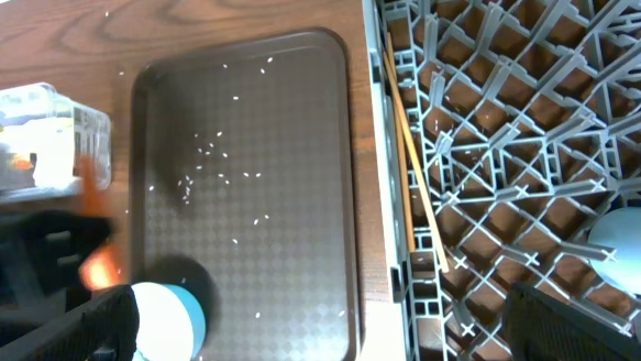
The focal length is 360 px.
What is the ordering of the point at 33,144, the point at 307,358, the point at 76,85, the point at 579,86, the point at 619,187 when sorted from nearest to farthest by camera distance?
the point at 619,187 < the point at 579,86 < the point at 307,358 < the point at 33,144 < the point at 76,85

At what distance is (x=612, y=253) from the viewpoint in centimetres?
26.8

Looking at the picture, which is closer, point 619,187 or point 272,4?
point 619,187

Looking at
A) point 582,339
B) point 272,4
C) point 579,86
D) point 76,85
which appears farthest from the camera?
point 76,85

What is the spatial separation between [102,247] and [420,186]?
0.312m

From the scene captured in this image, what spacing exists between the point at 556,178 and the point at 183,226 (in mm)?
429

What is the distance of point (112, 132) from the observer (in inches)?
20.02

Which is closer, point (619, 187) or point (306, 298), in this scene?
point (619, 187)

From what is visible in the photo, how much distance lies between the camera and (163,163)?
47.9 centimetres

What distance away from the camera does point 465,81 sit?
0.374 metres

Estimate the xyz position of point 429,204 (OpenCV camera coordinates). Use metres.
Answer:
(0.110, 0.024, 0.360)

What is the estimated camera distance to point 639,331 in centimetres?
31.2

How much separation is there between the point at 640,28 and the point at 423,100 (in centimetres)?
20.5

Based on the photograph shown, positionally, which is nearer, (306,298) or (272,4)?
(306,298)

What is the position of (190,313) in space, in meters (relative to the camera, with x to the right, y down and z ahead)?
(-0.149, 0.152, 0.408)

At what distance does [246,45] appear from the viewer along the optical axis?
46.3 cm

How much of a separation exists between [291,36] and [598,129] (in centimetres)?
34.5

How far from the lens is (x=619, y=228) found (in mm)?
289

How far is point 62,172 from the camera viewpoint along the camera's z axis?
44.0cm

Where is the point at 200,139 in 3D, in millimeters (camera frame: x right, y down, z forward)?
(-156, -54, 467)

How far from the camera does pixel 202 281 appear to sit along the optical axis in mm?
446

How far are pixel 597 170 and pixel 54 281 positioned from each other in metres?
0.476

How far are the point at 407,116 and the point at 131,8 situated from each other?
0.439 m
